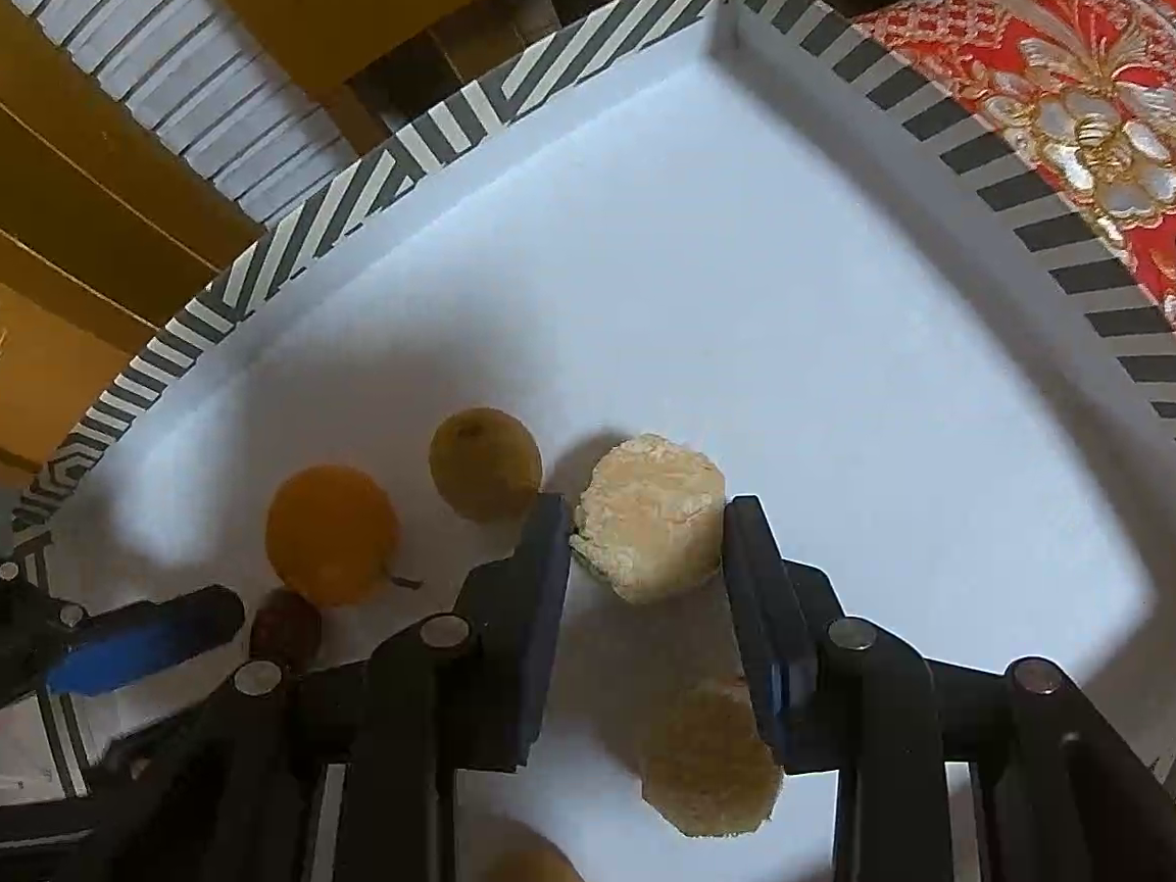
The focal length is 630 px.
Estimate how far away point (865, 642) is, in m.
0.076
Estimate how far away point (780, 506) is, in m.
0.131
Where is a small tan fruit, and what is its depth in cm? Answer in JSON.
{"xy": [485, 463], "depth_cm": 12.8}
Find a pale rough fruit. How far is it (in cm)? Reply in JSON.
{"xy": [651, 530], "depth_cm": 11.6}
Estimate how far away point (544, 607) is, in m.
0.088
